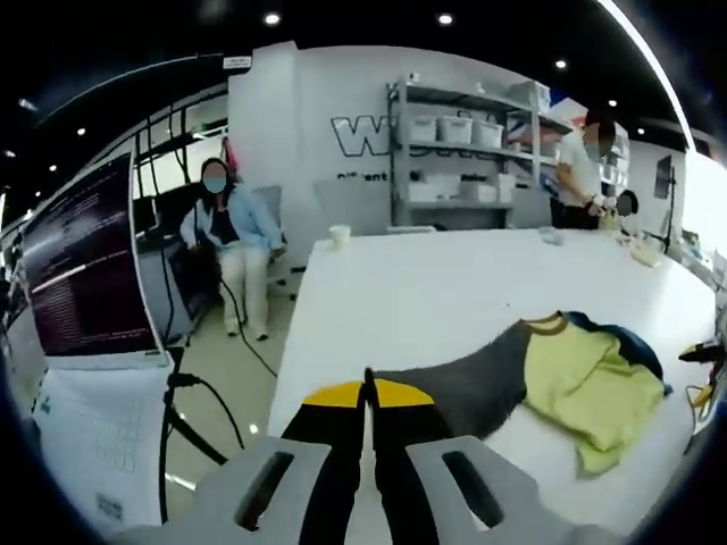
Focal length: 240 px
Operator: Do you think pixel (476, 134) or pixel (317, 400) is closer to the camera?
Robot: pixel (317, 400)
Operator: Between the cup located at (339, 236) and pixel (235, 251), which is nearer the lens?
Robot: cup located at (339, 236)
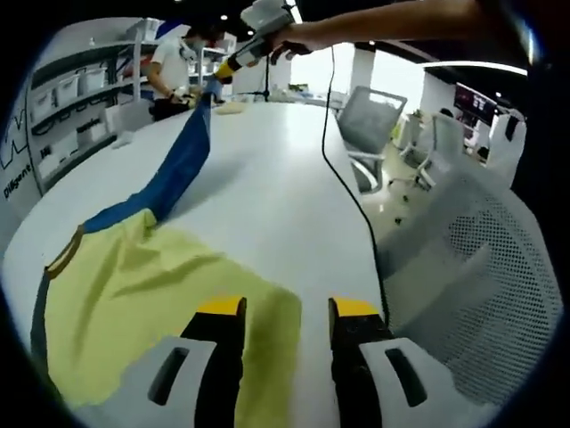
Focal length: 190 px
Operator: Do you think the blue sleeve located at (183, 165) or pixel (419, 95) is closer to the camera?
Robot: blue sleeve located at (183, 165)
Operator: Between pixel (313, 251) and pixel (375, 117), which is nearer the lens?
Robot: pixel (313, 251)
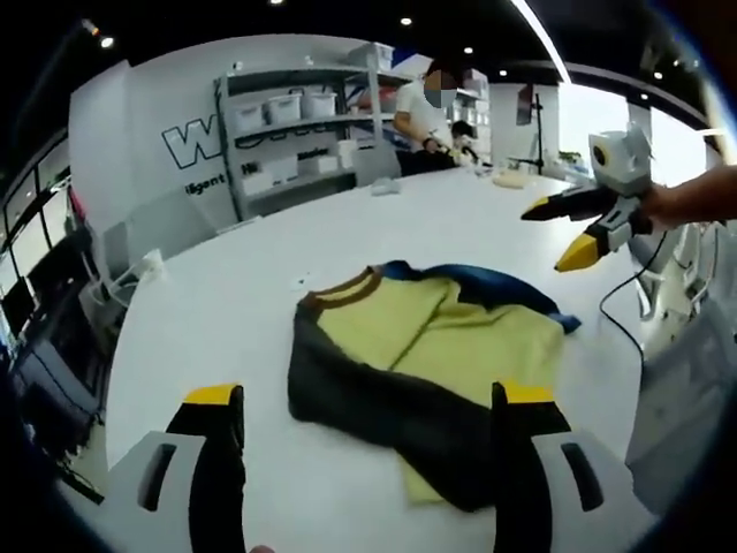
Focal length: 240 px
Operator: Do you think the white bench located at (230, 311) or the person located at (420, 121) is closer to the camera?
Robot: white bench
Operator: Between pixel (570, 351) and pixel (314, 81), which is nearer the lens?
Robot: pixel (570, 351)
